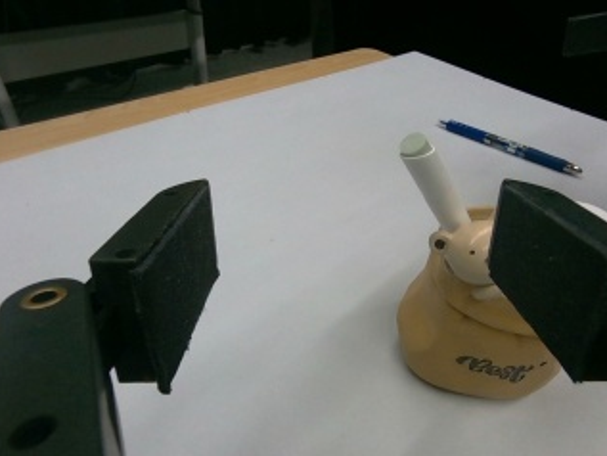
Can you estimate how wide the slim white pen actually is? In inches, please. 0.5
